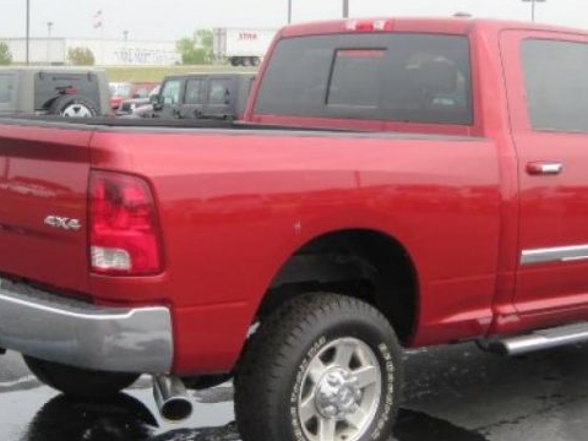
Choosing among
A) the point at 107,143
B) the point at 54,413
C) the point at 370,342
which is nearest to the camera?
the point at 107,143

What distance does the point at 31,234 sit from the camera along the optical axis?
4.44 metres

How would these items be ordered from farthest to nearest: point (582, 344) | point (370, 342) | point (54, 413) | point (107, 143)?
point (582, 344), point (54, 413), point (370, 342), point (107, 143)

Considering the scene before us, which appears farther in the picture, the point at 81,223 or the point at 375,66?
the point at 375,66

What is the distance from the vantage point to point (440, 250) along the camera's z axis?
5131 mm

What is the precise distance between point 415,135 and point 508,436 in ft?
5.23

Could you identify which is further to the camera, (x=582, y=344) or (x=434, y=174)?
(x=582, y=344)

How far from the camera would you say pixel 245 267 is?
444cm

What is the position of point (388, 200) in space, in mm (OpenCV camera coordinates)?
(408, -87, 4893)

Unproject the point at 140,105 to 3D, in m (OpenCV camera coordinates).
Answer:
(-4.85, -3.61, 36.07)

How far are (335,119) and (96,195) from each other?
7.39 feet

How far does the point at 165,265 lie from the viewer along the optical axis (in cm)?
418

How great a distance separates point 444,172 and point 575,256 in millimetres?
1077

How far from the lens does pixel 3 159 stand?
181 inches

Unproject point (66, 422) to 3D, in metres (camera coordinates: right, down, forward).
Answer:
(-1.13, 1.00, 5.65)

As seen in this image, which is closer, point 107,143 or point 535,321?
point 107,143

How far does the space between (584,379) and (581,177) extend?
1.54m

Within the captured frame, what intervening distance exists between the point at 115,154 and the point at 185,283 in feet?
1.79

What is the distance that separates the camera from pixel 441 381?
6.61 metres

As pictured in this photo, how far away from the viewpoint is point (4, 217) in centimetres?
458

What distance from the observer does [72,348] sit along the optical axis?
4.20 m

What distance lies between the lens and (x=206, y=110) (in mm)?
23344

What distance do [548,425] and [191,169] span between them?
259 cm
